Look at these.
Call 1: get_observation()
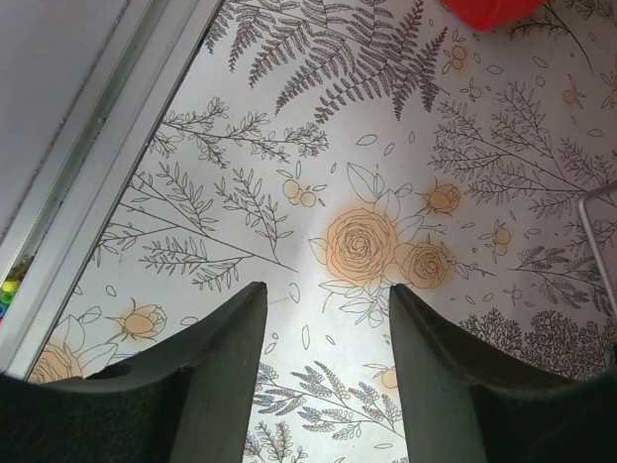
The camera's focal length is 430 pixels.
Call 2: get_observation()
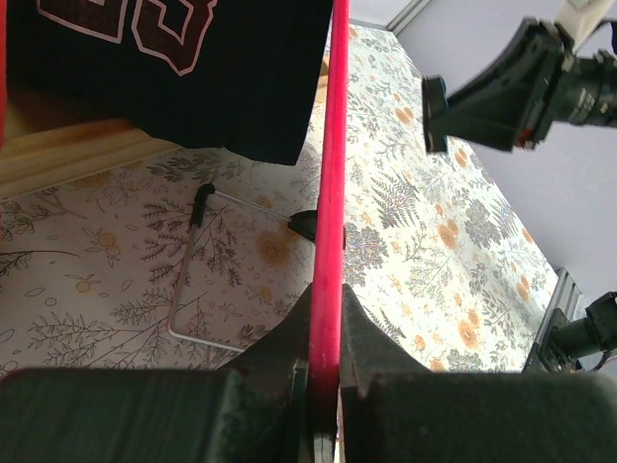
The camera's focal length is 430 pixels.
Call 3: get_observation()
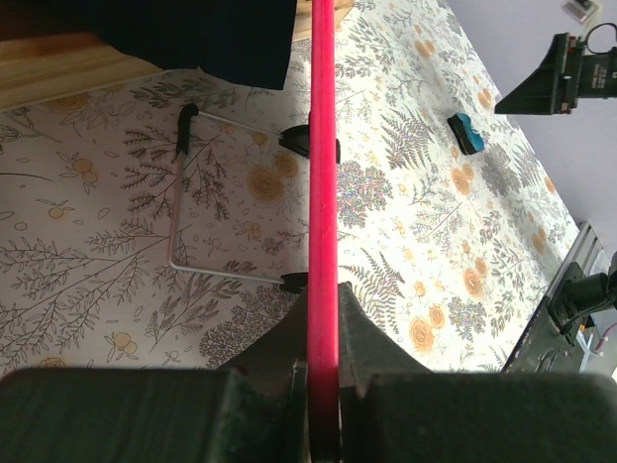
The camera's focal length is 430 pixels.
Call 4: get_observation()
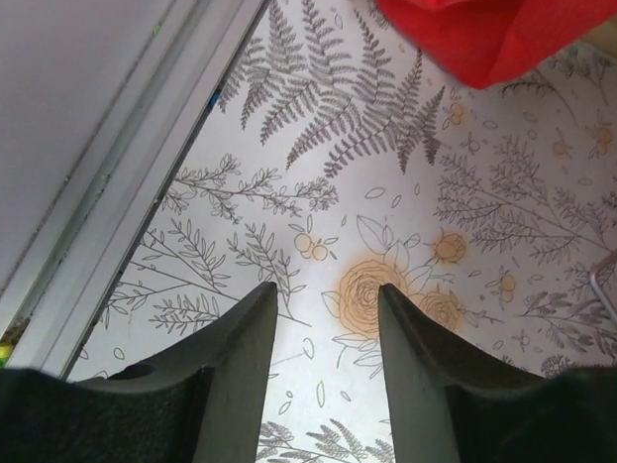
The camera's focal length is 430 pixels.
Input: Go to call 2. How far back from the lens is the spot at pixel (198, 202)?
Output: about 404 millimetres
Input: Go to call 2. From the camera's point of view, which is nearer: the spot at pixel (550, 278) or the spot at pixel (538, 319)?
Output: the spot at pixel (538, 319)
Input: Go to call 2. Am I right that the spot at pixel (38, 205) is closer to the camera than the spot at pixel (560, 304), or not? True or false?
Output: true
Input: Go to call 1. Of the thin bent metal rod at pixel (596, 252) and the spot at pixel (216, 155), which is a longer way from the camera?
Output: the thin bent metal rod at pixel (596, 252)
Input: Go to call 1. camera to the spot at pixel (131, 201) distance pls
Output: about 210 millimetres
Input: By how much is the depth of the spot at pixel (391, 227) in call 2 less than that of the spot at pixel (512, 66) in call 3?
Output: 335 millimetres
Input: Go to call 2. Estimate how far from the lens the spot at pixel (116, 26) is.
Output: about 305 millimetres
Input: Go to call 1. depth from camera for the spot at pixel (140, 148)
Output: about 214 millimetres
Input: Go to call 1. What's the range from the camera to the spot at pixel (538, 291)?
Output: about 251 millimetres
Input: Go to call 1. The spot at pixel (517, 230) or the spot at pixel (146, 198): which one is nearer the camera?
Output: the spot at pixel (146, 198)
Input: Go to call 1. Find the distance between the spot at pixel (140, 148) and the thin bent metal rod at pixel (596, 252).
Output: about 272 millimetres
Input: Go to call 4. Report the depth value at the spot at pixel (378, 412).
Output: about 224 millimetres
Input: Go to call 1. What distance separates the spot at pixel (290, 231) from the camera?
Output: about 224 millimetres
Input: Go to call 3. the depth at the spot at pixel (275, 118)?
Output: about 459 millimetres
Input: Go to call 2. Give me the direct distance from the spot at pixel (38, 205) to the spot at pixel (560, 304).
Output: about 921 millimetres
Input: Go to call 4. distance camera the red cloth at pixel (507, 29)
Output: about 202 millimetres
